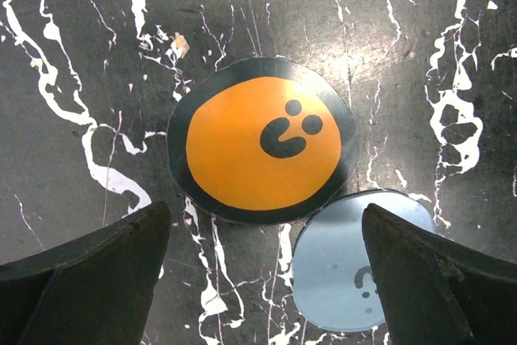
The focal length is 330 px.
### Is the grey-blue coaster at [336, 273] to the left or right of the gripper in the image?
right

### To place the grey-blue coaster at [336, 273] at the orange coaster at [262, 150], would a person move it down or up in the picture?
up

